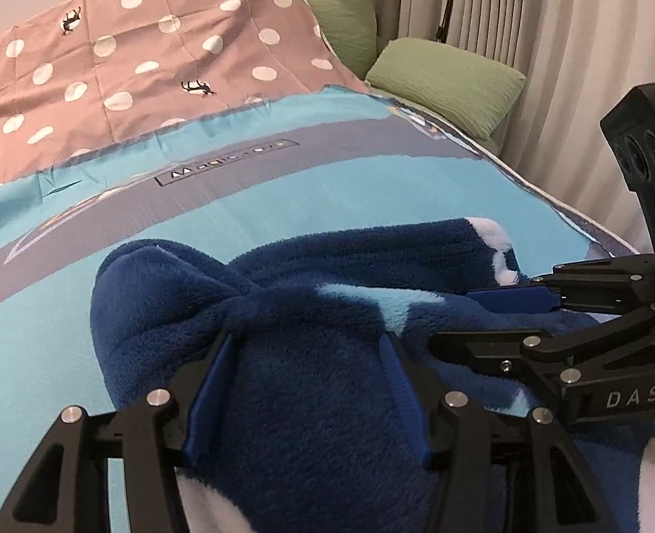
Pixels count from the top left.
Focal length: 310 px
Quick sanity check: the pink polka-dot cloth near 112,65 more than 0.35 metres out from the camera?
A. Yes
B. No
A. Yes
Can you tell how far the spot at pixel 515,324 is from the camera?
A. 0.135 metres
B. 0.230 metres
A. 0.135 metres
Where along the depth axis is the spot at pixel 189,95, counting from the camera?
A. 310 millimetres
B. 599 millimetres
B. 599 millimetres
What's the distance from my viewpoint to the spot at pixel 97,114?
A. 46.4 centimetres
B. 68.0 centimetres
A. 46.4 centimetres
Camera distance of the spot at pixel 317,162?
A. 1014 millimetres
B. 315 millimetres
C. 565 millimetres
B. 315 millimetres
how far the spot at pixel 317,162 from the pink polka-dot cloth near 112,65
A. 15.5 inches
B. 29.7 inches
B. 29.7 inches
